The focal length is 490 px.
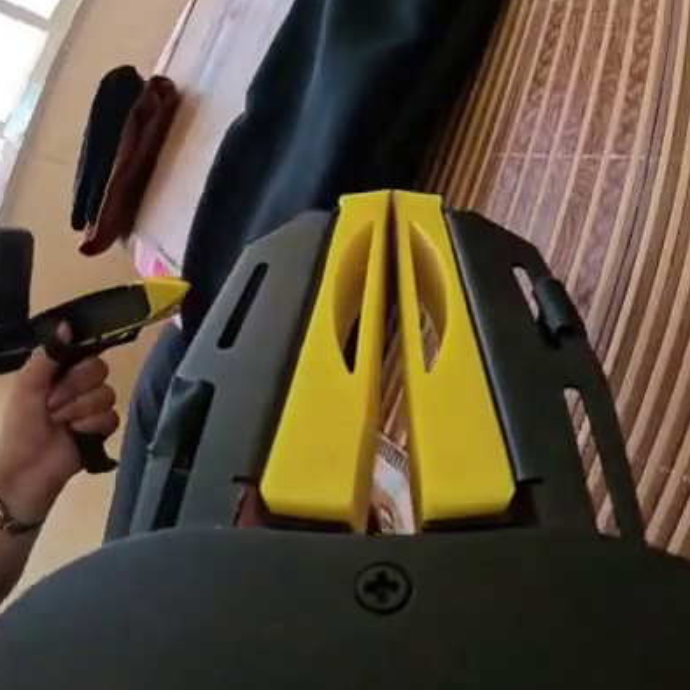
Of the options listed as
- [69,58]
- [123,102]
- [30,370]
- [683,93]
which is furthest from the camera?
[69,58]

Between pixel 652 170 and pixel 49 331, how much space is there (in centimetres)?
36.3

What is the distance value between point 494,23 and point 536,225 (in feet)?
0.354

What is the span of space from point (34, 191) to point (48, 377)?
1.197 m

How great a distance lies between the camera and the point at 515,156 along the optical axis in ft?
0.542

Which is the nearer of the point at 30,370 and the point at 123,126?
the point at 30,370

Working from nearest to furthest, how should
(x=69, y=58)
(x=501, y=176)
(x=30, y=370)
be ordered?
(x=501, y=176) → (x=30, y=370) → (x=69, y=58)

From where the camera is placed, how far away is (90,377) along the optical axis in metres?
0.337

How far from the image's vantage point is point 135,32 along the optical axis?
1143 millimetres

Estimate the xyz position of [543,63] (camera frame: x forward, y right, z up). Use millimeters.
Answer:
(158, 79, 106)

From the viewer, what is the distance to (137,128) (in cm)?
63.4

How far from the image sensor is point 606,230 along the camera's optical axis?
0.431 ft

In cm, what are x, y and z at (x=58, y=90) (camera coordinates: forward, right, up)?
(112.1, -83.5, 66.1)

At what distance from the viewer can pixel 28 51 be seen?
1.173 m

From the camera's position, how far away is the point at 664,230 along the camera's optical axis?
11.6 cm

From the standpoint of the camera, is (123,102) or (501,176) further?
(123,102)

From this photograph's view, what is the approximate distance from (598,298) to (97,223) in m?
0.716

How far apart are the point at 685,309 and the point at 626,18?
108 millimetres

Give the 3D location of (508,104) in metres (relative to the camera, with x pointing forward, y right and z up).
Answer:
(0.171, 0.066, 0.094)

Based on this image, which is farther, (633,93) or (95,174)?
(95,174)

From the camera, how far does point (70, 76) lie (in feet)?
3.673

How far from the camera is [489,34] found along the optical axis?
18.3cm

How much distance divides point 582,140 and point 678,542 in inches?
4.92
